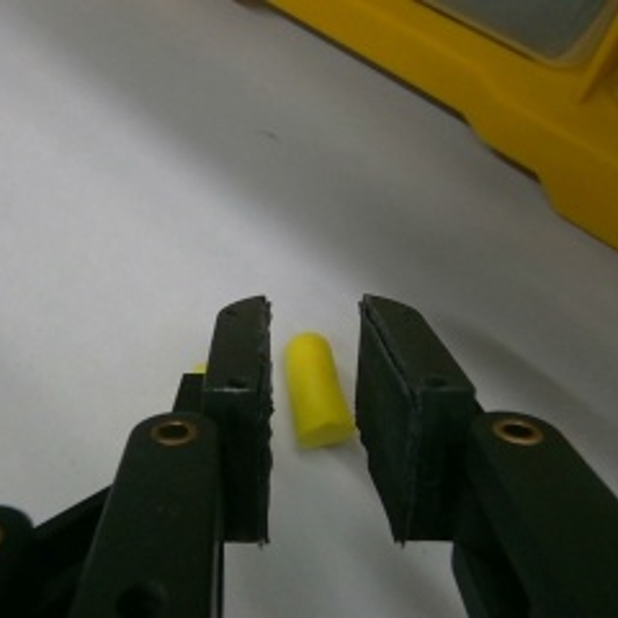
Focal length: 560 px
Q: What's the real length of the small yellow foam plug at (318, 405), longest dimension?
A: The longest measurement of the small yellow foam plug at (318, 405) is around 2.4 cm.
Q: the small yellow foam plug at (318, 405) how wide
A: The span of the small yellow foam plug at (318, 405) from edge to edge is 1.1 cm.
